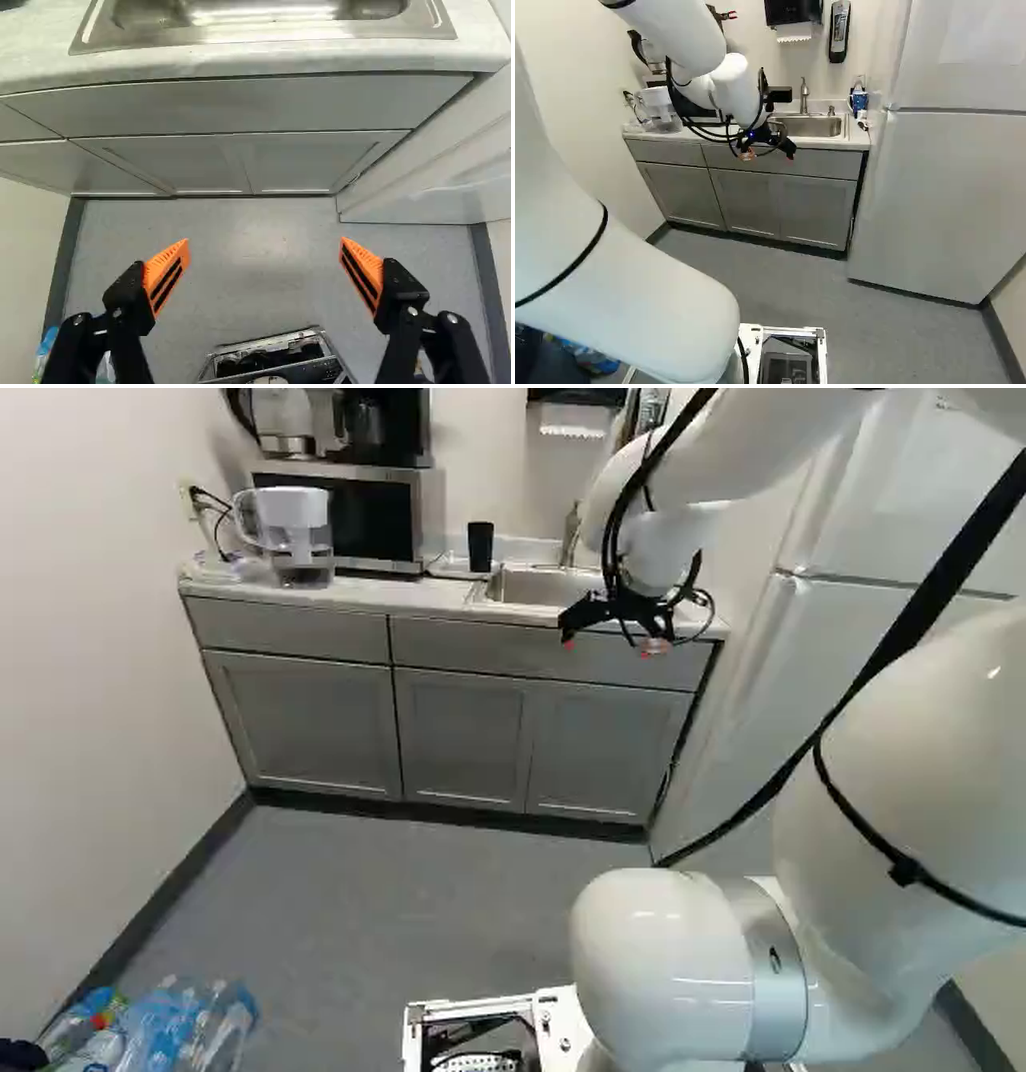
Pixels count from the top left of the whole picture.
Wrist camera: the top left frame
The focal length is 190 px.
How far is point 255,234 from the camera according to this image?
1.04 m

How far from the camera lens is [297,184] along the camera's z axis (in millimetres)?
885

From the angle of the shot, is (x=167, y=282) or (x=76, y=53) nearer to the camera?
(x=167, y=282)

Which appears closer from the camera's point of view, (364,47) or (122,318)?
(122,318)

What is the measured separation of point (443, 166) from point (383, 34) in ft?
1.01

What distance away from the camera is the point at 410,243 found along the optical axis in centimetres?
103.0

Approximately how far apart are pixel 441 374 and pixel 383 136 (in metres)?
0.53

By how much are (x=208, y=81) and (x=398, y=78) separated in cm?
32.4

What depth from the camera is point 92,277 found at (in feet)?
3.26

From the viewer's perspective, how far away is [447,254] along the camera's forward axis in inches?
39.92

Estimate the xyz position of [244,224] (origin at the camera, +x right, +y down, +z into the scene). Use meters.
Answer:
(-0.103, 0.134, 1.055)

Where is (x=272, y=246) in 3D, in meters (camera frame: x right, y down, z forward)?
(0.045, 0.250, 1.026)

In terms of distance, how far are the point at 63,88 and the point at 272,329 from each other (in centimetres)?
110.3

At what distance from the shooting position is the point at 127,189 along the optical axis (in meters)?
0.96

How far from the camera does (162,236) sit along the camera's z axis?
1.04m

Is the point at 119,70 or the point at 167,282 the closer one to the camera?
the point at 167,282

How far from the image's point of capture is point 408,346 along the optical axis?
8.8 centimetres
